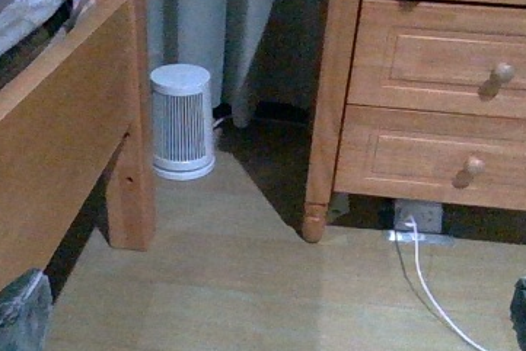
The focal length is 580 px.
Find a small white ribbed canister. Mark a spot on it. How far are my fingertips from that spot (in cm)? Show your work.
Where the fingertips would meet: at (278, 294), depth ≈ 10.2 cm
Small white ribbed canister: at (181, 102), depth ≈ 97.3 cm
Forward = object depth - fingertip depth = 97.3 - 10.2 = 87.1 cm
Right of the fingertips ≈ -8.7 cm
Down from the fingertips ≈ -13.7 cm
Total distance = √(forward² + right² + down²) = √(87.1² + (-8.7)² + (-13.7)²) = 88.6 cm
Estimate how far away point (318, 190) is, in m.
0.886
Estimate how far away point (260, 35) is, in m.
1.053
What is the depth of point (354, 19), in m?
0.742
